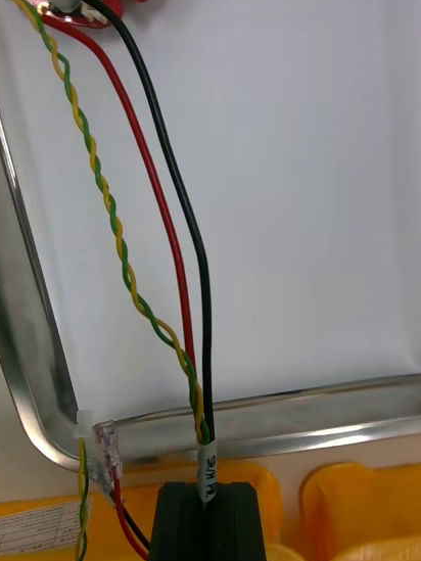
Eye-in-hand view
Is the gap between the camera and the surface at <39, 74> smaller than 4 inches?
No.
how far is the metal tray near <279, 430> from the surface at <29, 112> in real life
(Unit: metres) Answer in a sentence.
The distance of the surface at <29, 112> from the metal tray near <279, 430> is about 0.206 metres.
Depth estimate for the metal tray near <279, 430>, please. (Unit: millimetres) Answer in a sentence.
From the viewpoint of this photo, the metal tray near <279, 430> is 211 millimetres away.
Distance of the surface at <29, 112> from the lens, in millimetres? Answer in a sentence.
In this image, the depth of the surface at <29, 112> is roughly 199 millimetres.
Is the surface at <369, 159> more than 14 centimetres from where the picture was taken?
Yes.
